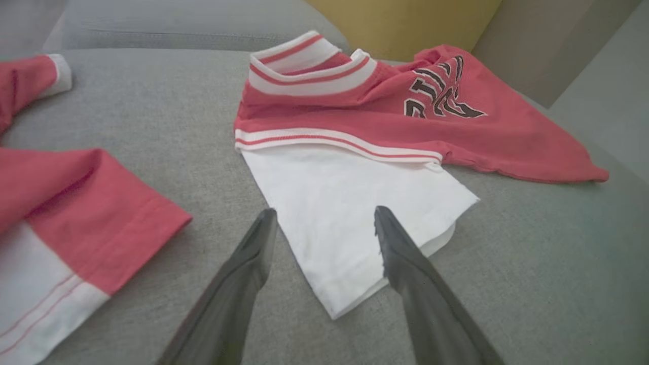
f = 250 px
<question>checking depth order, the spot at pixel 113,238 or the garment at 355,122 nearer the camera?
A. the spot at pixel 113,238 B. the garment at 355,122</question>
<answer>A</answer>
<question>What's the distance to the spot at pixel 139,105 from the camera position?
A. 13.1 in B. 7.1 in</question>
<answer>B</answer>
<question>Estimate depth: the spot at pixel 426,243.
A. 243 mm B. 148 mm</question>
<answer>B</answer>
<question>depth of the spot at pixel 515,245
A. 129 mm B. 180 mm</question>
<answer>B</answer>
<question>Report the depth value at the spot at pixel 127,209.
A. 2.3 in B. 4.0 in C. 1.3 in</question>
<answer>B</answer>
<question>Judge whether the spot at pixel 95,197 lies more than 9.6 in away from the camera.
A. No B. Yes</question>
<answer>A</answer>
